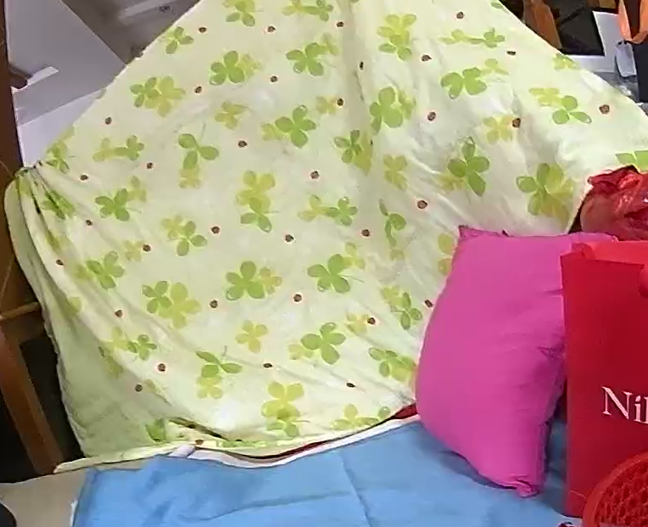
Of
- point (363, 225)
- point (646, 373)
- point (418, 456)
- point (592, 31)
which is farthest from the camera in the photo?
point (592, 31)

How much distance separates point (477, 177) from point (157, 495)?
2.584ft

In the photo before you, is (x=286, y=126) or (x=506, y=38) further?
(x=286, y=126)

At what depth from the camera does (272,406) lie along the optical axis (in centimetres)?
105.7

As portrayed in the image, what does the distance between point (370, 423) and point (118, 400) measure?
24.81 inches

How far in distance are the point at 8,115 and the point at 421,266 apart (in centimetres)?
122.7

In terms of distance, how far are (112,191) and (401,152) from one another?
693 millimetres

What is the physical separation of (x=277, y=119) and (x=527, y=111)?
0.613 metres

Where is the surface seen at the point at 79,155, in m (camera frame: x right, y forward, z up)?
(-0.619, 1.211, 0.308)

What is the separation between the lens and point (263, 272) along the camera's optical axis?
1213 mm

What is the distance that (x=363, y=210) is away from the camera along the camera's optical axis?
3.945 ft

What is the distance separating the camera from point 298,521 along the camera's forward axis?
2.257ft

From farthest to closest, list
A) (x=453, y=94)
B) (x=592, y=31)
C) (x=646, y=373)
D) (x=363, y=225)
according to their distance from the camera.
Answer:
(x=592, y=31), (x=363, y=225), (x=453, y=94), (x=646, y=373)

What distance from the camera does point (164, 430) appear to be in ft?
3.715

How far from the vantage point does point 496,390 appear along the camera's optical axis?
0.652 m

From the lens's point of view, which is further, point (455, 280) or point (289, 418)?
point (289, 418)

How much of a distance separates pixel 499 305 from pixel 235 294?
2.204ft

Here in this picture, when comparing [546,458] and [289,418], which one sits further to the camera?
[289,418]

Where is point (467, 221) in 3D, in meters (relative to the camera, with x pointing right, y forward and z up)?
(0.267, 0.958, 0.086)

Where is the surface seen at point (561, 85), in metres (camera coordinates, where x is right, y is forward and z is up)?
(0.402, 0.825, 0.343)

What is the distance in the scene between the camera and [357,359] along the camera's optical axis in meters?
1.124

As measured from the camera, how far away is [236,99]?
122.6 cm

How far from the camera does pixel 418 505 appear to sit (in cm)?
65.1
